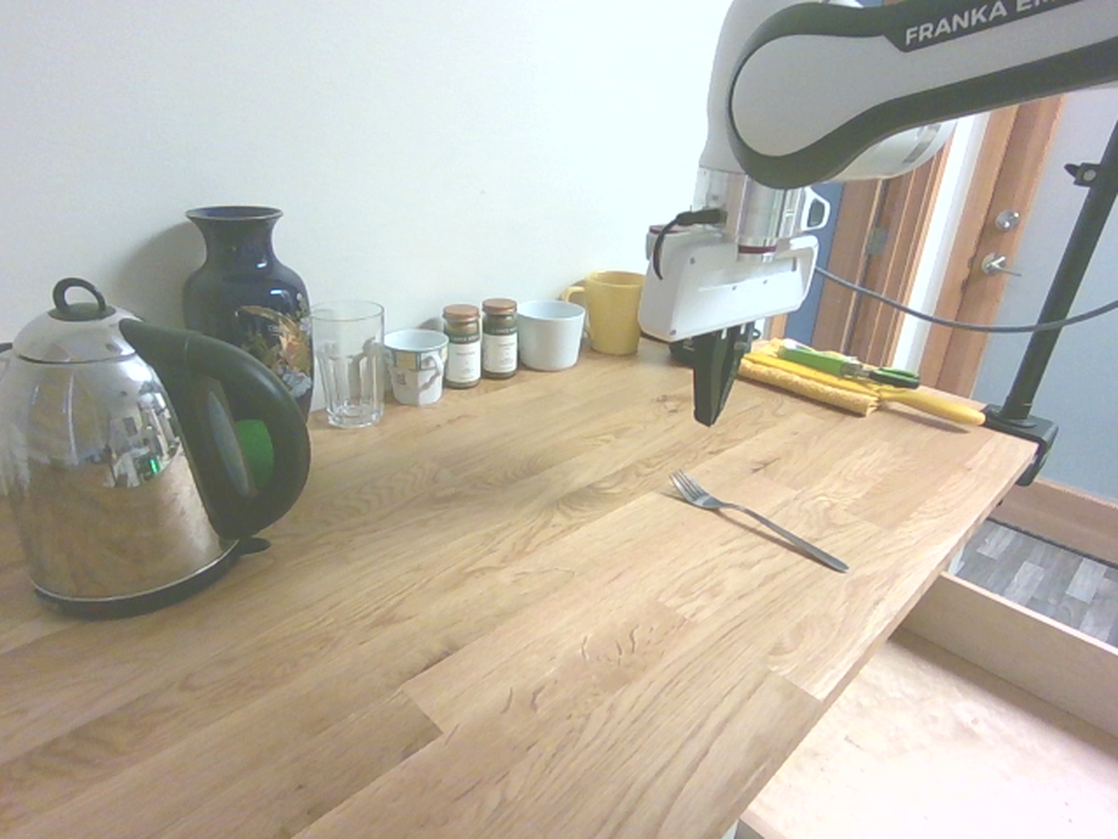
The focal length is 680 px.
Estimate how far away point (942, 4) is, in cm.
33.6
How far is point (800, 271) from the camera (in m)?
0.62
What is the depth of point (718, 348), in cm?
59.5
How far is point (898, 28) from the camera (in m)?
0.35
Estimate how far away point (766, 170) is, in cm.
42.0
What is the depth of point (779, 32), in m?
0.39
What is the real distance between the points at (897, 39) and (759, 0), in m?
0.16
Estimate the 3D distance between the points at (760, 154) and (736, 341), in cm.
22.1
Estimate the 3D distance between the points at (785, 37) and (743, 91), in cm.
3.4
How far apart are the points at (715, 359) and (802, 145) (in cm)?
23.4
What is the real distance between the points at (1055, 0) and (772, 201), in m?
0.22
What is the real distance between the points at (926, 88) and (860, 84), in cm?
3.3
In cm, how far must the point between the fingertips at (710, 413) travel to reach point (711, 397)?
2.6
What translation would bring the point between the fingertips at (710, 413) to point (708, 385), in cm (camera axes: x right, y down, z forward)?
-0.7, -2.5, -2.4
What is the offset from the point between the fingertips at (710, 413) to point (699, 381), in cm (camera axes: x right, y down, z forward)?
-1.4, -2.9, -1.7
